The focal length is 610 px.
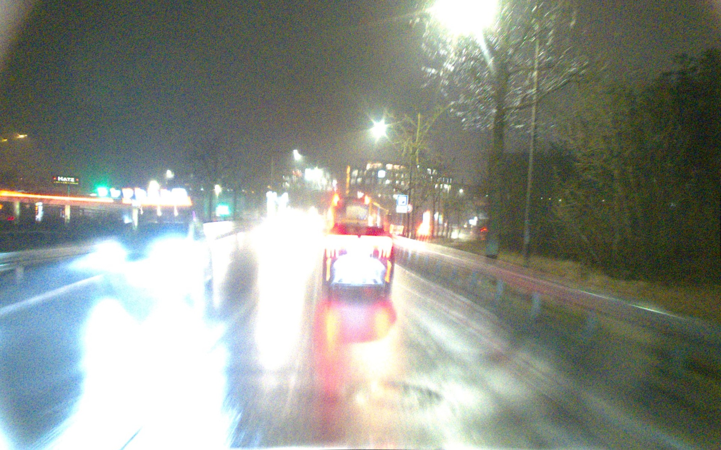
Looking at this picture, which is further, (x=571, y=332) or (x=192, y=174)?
(x=192, y=174)

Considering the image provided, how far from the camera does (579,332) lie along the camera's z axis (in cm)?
864

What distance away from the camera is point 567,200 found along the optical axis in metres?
22.2

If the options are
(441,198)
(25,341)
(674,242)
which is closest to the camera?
(25,341)

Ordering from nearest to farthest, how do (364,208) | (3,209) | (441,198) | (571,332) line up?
(571,332) < (3,209) < (364,208) < (441,198)

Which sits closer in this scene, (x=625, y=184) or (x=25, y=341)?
(x=25, y=341)

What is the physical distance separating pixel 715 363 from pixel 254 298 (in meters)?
8.94

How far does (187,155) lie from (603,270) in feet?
82.0

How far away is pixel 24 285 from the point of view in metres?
12.4

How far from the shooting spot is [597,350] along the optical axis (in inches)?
289

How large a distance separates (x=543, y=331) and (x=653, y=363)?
1.90 m

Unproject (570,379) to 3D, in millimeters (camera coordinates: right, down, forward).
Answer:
(2093, 1543, 6202)

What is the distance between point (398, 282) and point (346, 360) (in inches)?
259

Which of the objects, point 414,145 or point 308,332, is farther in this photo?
point 414,145

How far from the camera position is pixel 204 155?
119 feet

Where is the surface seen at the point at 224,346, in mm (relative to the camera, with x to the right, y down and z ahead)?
(-1812, 1521, 7741)

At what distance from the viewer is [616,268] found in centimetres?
2107

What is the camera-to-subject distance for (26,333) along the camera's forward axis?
8.29 meters

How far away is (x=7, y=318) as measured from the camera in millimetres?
9258

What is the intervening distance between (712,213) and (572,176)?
16.9ft

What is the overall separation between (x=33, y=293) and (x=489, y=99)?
10.1 meters

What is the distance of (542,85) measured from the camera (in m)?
17.0

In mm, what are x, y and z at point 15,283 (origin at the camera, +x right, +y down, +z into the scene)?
(-7488, 1270, 12943)
